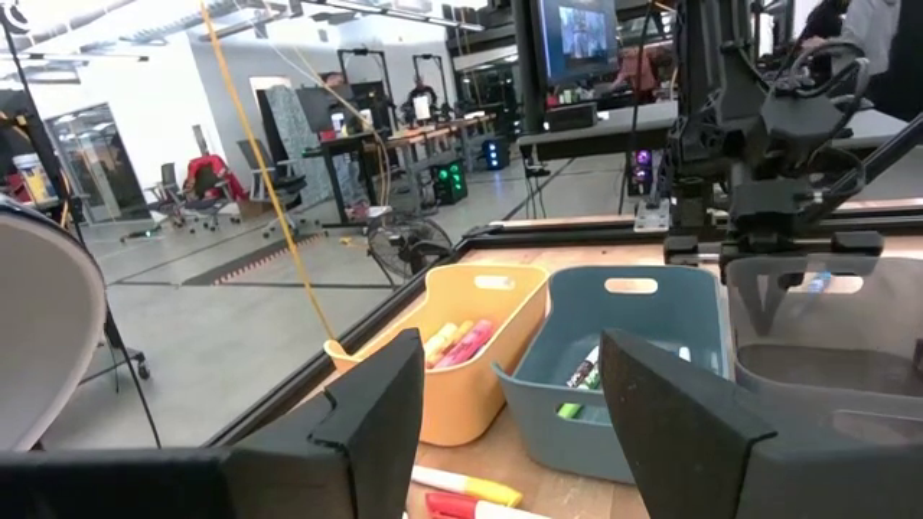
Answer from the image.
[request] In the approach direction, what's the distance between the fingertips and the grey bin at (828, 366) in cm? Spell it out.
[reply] twenty-three centimetres
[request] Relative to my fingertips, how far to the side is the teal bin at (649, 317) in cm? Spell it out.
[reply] seventeen centimetres right
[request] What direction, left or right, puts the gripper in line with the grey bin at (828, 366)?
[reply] right
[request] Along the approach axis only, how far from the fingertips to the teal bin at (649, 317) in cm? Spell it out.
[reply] thirty-one centimetres
